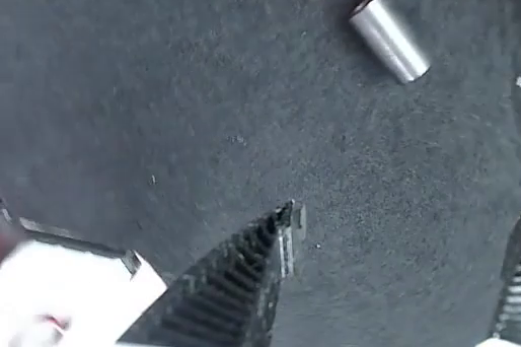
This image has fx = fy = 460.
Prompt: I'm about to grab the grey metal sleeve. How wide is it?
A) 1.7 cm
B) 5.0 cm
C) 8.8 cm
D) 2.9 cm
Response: A

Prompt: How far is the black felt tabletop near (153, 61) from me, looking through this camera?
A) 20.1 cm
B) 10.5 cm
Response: A

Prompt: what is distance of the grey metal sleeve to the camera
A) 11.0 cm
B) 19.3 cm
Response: B

